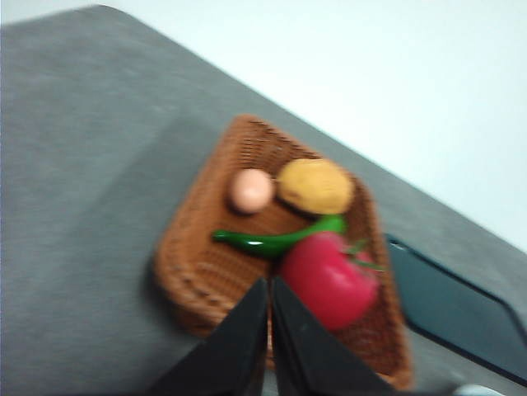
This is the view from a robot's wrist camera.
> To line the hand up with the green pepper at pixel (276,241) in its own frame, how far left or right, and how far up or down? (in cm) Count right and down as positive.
0.5, 8.4
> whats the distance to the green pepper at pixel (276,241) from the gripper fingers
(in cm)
21.6
